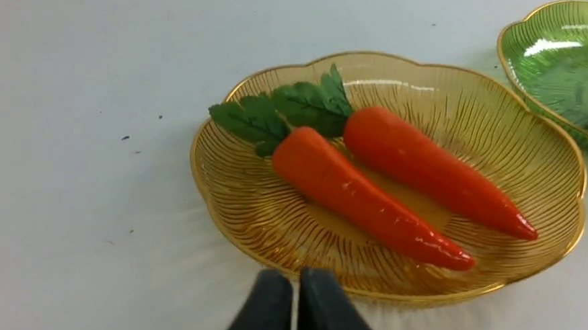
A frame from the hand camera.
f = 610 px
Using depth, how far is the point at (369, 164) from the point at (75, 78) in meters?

0.282

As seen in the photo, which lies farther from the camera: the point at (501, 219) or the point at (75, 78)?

point at (75, 78)

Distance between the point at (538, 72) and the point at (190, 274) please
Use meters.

0.357

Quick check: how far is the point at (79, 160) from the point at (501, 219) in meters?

0.300

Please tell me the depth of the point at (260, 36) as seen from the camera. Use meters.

0.600

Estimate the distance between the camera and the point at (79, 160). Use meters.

0.452

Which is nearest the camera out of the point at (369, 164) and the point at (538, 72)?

point at (369, 164)

